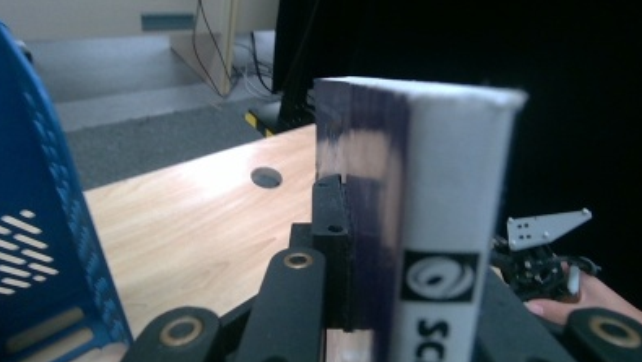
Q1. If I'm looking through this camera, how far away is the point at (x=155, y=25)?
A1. about 1382 mm

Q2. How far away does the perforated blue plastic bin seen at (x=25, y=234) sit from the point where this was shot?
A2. about 265 mm

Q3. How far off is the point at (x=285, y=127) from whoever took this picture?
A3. about 1686 mm

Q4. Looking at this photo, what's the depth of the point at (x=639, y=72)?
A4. about 787 mm

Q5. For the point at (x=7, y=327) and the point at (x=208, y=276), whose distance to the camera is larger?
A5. the point at (x=208, y=276)

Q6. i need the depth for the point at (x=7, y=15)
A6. about 1075 mm

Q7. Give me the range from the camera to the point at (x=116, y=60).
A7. about 1794 mm

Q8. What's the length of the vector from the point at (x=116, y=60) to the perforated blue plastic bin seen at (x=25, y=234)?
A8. about 1858 mm

